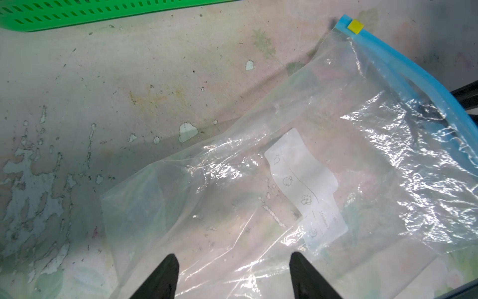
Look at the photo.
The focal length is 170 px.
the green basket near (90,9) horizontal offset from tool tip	131 mm to the left
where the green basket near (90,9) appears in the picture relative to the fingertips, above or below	above
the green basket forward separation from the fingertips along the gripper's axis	133 mm
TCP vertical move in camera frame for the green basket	up
